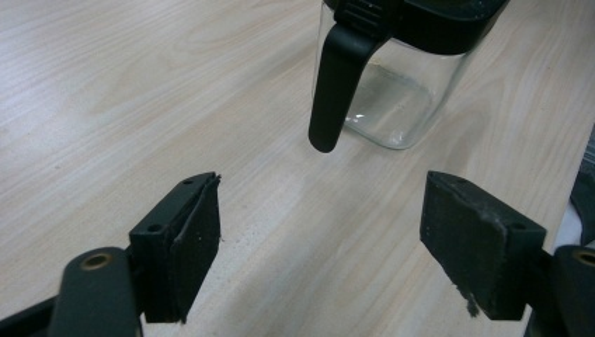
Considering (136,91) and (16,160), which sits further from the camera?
(136,91)

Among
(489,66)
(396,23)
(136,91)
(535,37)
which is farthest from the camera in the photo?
(535,37)

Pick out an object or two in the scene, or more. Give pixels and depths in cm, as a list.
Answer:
- lid [437,20]: 11.1 cm

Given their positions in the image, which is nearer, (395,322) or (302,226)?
(395,322)

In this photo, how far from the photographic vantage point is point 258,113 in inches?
7.50

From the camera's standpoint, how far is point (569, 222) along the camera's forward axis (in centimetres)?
18.2

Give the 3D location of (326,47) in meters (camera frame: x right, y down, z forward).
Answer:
(0.011, -0.047, 0.118)

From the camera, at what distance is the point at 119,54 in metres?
0.216

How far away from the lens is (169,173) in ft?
0.529

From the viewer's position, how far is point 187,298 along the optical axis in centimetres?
7.3

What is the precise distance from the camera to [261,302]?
128 millimetres

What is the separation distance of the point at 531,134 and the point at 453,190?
15.5 centimetres

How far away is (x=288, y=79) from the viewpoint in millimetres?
210

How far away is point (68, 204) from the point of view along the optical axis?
0.148 m

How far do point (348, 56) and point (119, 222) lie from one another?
0.418 feet

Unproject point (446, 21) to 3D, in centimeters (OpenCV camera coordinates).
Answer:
(5.5, -5.4, 11.1)

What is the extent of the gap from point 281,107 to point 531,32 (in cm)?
24.0

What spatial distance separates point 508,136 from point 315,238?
143 mm
